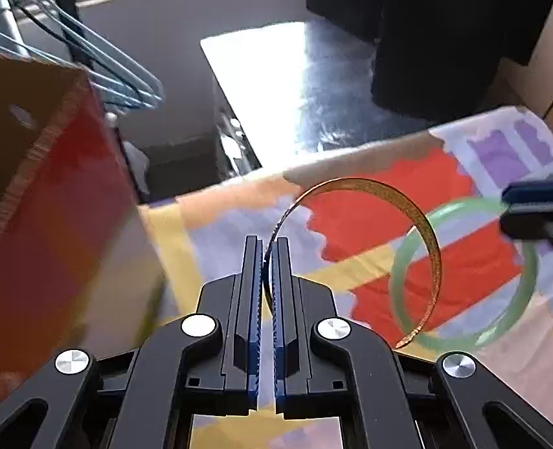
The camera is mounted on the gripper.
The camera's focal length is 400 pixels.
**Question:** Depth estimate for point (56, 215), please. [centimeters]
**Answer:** 12.4cm

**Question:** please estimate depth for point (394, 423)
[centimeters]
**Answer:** 6.0cm

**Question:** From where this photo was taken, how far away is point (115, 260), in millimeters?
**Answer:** 194mm

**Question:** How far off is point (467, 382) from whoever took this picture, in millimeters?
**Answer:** 68mm

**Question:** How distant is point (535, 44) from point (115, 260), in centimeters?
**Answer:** 82.4cm

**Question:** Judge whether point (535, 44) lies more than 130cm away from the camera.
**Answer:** no

